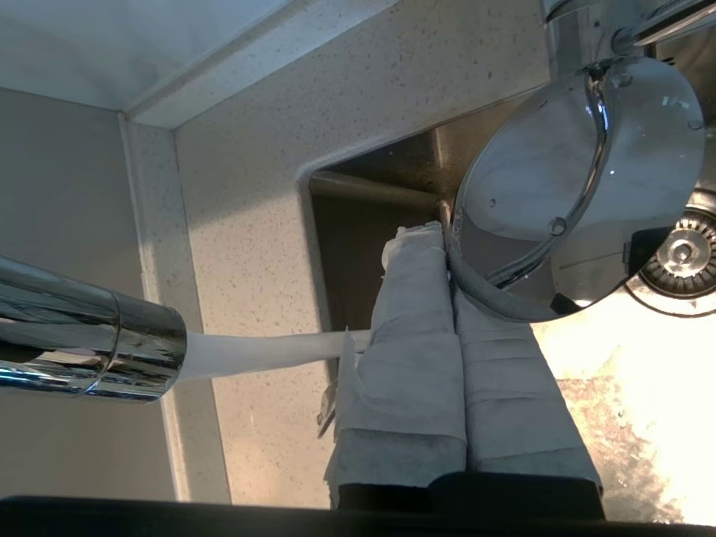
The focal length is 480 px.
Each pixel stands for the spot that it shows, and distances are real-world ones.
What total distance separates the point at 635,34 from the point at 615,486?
437 mm

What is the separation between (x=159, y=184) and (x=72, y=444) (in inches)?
9.70

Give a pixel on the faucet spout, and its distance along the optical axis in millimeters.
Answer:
(45, 336), 95 millimeters

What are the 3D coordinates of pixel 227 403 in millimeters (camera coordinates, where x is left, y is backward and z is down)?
(126, -478, 132)

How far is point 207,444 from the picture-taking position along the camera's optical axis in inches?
18.95

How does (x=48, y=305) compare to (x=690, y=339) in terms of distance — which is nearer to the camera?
(x=48, y=305)

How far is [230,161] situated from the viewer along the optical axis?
0.45 m

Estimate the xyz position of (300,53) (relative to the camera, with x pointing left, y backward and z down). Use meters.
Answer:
(0.045, -0.393, -0.175)

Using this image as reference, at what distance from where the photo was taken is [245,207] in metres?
0.44

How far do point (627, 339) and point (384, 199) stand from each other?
272mm

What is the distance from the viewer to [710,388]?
40.1cm

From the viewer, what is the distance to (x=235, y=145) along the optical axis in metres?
0.45

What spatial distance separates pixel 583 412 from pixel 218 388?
371mm

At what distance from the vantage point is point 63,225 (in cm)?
44.1

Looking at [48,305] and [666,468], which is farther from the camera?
[666,468]

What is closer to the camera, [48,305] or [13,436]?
[48,305]

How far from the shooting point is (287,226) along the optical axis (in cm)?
41.5

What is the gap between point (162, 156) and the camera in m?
0.50
